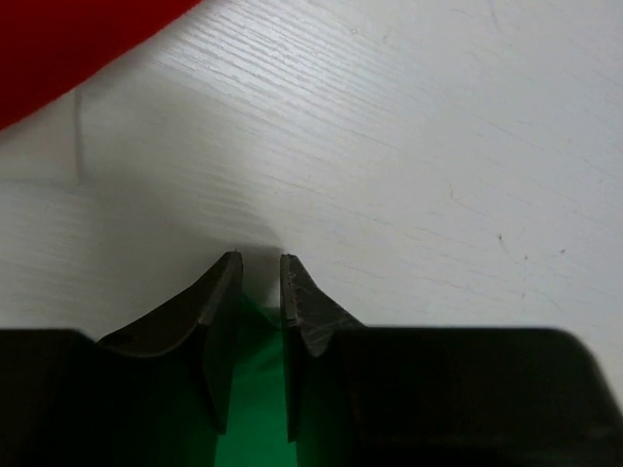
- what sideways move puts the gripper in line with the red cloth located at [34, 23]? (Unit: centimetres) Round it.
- left 6 cm
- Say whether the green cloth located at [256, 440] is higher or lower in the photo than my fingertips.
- lower
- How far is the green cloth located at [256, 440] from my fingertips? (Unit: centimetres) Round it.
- 8 cm
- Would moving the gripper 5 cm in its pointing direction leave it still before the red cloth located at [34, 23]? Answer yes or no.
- no
